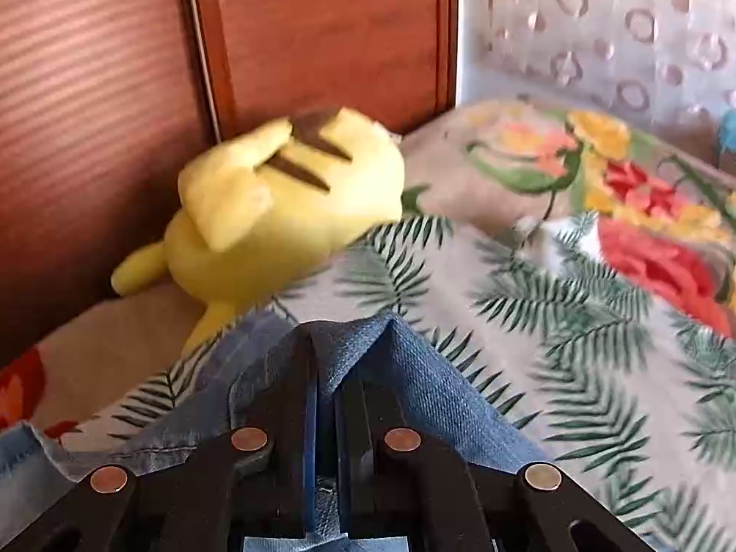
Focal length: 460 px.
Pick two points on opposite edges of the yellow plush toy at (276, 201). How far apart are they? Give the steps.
True span ~ 47.1 cm
Opposite edges: (135, 291), (387, 132)
Apparent span = sqrt((387 - 135)**2 + (291 - 132)**2) = 298 px
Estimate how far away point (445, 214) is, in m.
0.773
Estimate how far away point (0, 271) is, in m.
0.578
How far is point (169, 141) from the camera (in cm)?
70.9
